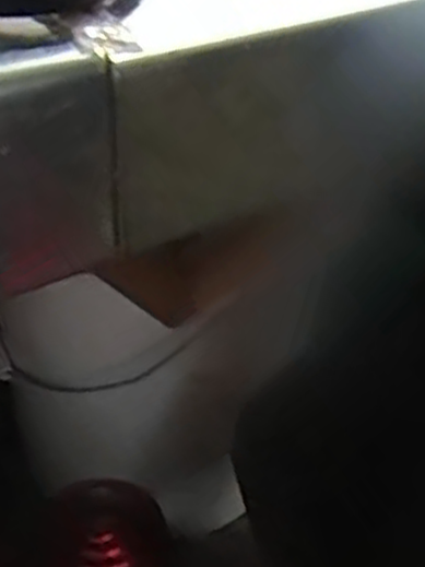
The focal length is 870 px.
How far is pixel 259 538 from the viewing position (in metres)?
0.758

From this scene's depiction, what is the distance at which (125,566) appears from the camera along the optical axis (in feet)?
1.770

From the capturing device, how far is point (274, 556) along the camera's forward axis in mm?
765

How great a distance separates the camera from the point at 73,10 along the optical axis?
150mm
